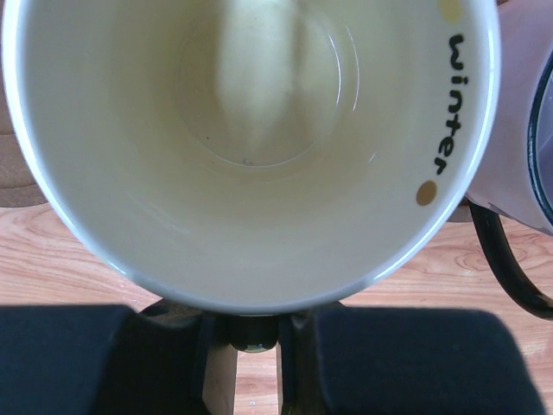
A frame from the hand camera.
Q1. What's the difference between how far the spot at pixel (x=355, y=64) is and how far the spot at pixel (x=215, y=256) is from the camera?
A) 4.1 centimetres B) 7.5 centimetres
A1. A

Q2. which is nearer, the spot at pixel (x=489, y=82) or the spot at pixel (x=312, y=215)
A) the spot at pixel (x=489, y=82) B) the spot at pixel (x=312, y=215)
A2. A

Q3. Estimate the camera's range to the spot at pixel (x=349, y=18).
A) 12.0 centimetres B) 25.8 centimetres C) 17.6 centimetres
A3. A

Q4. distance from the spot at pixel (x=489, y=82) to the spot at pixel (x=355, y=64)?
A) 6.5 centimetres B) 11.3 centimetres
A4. A

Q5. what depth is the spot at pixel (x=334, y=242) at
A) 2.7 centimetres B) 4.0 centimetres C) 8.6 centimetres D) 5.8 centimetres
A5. C

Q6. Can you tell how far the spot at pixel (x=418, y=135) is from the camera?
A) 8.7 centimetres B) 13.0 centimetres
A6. A

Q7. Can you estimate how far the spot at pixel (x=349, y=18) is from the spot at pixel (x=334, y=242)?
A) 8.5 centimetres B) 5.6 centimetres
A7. A

